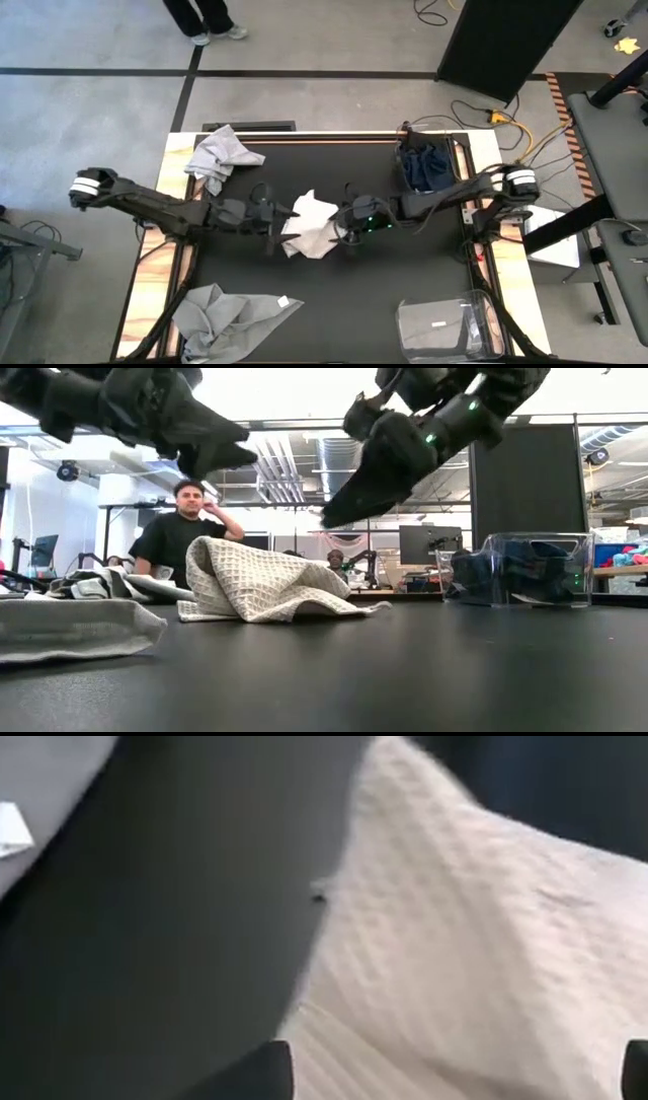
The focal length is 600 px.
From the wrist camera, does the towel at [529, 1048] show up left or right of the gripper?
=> right
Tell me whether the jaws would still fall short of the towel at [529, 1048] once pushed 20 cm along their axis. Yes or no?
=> no
